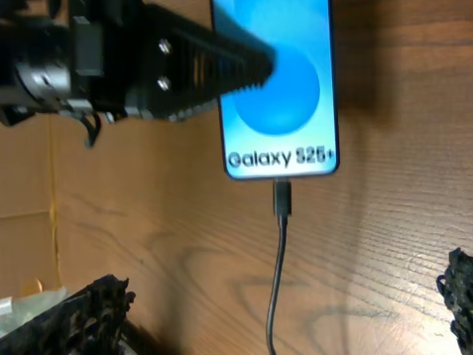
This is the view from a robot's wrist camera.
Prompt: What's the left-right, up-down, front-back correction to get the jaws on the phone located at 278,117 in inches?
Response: Right by 0.1 inches / up by 0.8 inches / forward by 5.1 inches.

